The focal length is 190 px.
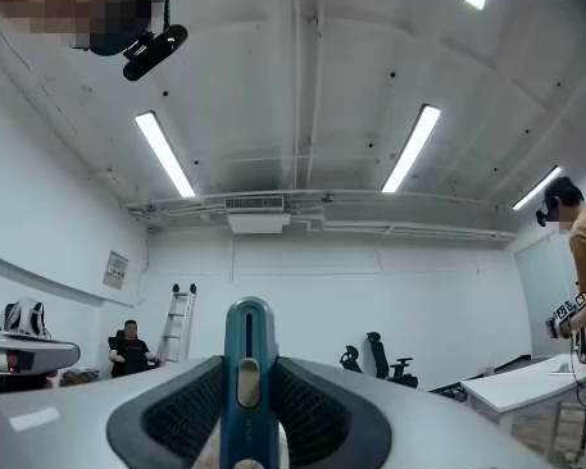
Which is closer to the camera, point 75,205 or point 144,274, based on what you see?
point 75,205

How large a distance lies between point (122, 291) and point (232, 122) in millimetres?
11236

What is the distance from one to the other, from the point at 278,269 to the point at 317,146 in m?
7.152

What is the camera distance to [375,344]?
931.8 cm

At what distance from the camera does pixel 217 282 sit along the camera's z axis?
1104.0cm

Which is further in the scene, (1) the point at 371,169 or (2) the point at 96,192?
(1) the point at 371,169

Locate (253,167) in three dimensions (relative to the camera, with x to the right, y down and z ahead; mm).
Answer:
(-2013, -3640, 10369)

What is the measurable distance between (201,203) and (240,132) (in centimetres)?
489.1

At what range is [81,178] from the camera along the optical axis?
653.9cm

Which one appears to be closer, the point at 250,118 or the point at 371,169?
the point at 250,118

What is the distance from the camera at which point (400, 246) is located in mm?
13146

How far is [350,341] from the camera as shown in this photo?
9.834m

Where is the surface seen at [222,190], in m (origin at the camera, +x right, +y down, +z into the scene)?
(-4.163, -2.793, 11.491)

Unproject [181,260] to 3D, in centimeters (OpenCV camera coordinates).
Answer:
(-735.4, 157.3, 1160.3)

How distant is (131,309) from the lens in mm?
9276

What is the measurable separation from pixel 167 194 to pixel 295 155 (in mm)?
7817

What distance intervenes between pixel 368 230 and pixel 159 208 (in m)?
12.849

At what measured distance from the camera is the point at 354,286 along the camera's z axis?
11502 millimetres

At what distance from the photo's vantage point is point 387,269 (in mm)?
12212

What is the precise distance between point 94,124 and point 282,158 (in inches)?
361.43

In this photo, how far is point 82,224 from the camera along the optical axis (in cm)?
650.4
